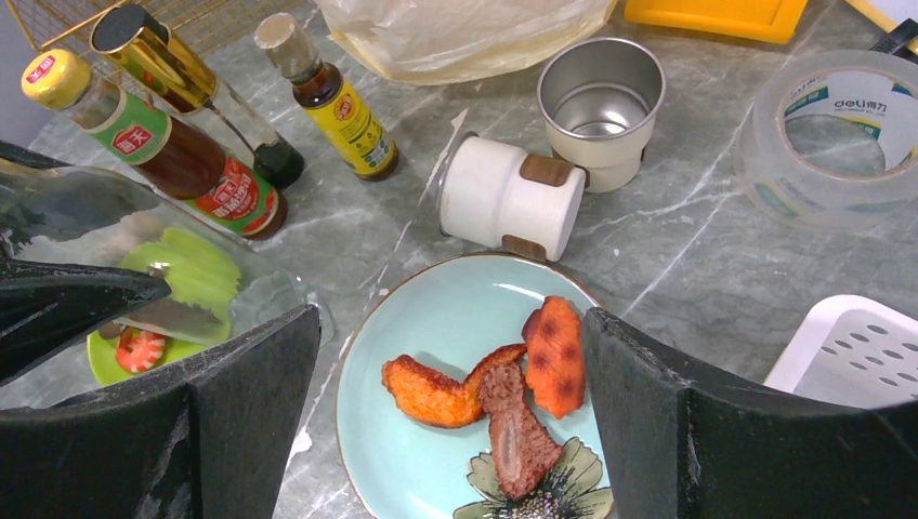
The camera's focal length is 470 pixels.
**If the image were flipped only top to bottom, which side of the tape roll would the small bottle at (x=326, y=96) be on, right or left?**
Left

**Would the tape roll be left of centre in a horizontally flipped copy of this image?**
Yes

